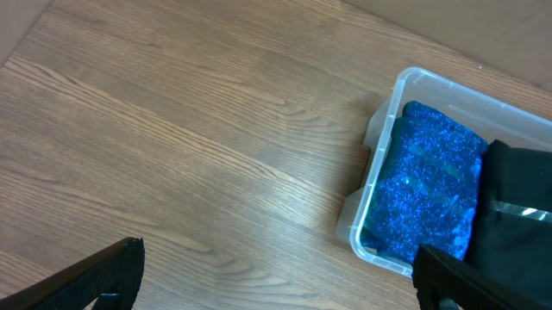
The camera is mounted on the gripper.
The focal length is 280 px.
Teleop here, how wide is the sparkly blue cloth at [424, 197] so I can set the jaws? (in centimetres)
About 13 cm
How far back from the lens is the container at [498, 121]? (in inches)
About 17 in
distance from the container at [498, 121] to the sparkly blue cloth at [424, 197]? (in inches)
About 7 in
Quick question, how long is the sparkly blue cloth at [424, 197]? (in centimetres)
About 21 cm
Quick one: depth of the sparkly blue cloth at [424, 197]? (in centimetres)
About 36 cm
